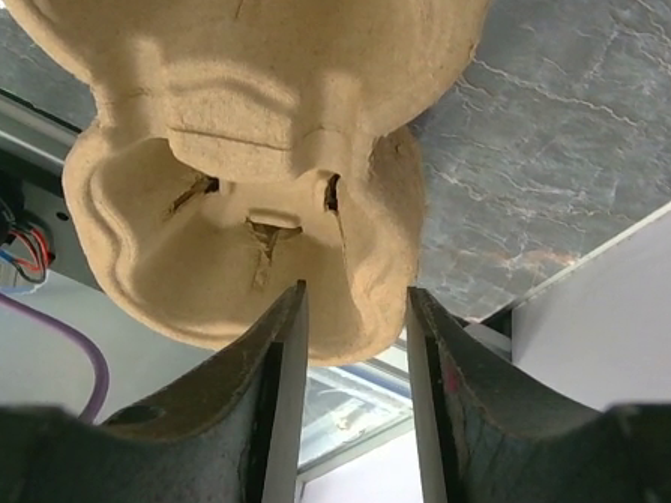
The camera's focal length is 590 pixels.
Prompt: Is the spot at <147, 391> at a shallower depth than the spot at <84, 280>? (Y/N)
Response: N

Prompt: Is the spot at <581, 370> at a shallower depth than the spot at <385, 386>? (Y/N)
Response: Y

Prompt: Is the spot at <17, 307> at a shallower depth than the spot at <464, 86>? (Y/N)
Response: N

Prompt: Give me the range from the camera to the spot at <445, 249>. Round it. Use a full sentence.
Response: The spot at <445, 249> sits 27 centimetres from the camera.

Prompt: Measure how far the spot at <581, 370> and the spot at <84, 280> are from each other. Round it. Use a full sentence.
Response: The 3D distance between the spot at <581, 370> and the spot at <84, 280> comes to 28 centimetres.

